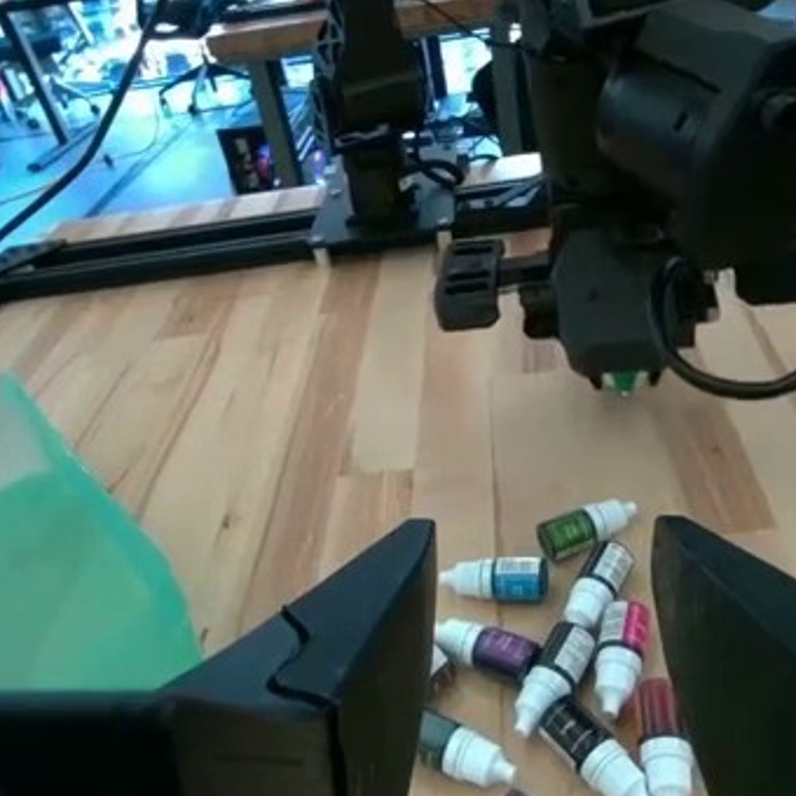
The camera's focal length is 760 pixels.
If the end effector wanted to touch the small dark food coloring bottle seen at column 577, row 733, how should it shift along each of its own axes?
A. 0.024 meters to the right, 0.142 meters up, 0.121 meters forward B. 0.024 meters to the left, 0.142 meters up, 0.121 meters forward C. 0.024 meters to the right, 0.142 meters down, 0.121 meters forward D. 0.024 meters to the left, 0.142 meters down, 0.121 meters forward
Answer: C
